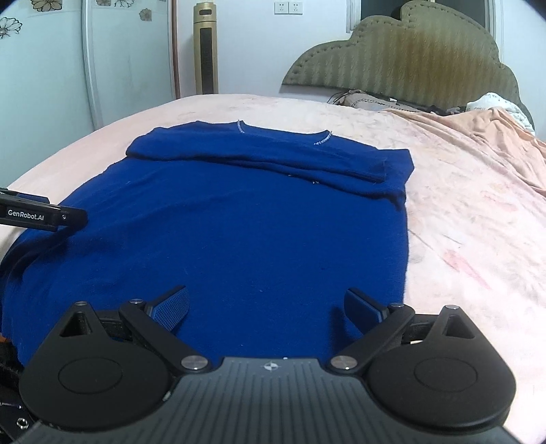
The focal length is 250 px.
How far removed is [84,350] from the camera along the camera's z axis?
5.0 cm

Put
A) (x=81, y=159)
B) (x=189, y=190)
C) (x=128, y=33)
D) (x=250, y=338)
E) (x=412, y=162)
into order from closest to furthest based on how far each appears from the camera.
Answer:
1. (x=250, y=338)
2. (x=189, y=190)
3. (x=412, y=162)
4. (x=81, y=159)
5. (x=128, y=33)

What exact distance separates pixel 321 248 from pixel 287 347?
3.81 inches

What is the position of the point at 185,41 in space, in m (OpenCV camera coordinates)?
(-0.566, -1.263, 1.322)

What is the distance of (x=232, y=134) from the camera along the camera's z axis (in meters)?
0.426

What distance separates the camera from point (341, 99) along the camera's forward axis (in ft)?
4.371

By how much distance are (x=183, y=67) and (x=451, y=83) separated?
6.048 feet

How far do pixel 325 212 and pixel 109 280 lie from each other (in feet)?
0.694

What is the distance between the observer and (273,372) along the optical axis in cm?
5.3

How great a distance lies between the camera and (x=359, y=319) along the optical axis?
0.112 metres

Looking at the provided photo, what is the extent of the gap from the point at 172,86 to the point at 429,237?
1.804 metres

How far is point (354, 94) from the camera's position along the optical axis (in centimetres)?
128.9

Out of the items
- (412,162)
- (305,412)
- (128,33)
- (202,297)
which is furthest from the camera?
(128,33)

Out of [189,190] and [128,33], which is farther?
[128,33]

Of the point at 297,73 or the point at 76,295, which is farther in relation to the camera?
the point at 297,73

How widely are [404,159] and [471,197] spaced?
0.422 ft

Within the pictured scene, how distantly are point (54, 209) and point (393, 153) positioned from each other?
0.440 meters

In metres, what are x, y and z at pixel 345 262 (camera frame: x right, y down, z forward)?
(0.062, 0.028, 0.199)

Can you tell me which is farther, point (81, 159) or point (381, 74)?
point (381, 74)

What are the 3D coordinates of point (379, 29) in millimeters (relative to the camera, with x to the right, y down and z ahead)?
(676, -1211, 1087)

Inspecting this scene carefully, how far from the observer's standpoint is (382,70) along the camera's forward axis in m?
1.255

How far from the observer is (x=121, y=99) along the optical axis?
1033 mm

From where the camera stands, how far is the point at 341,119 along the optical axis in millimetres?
600
